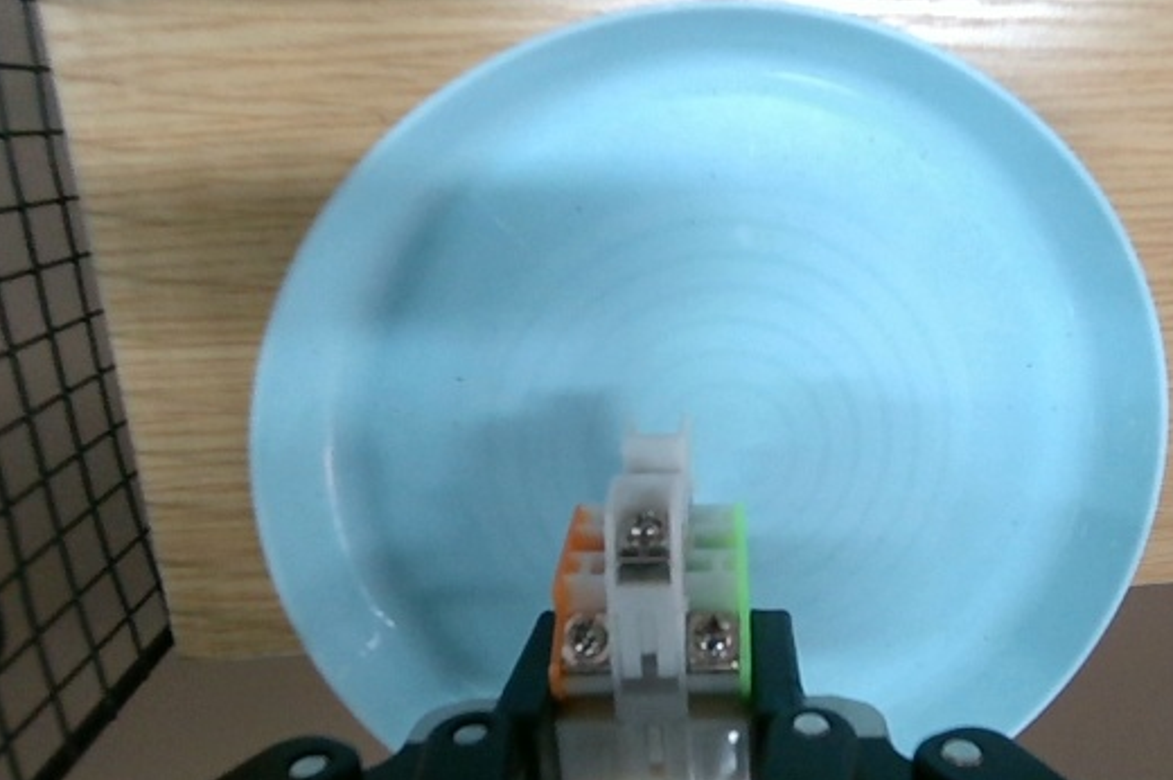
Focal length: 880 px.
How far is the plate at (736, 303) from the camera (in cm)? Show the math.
Actual size ~ 18.0 cm
Edges: (258, 369), (1165, 380)
Size in pixels = sqrt((1165 - 258)**2 + (380 - 369)**2) = 907 px
Distance from the camera = focal length * actual size / size in pixels = 880 * 18.0 / 907 = 17.5 cm
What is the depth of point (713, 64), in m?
0.166
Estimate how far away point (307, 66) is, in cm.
16.6
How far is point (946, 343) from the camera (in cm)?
18.9
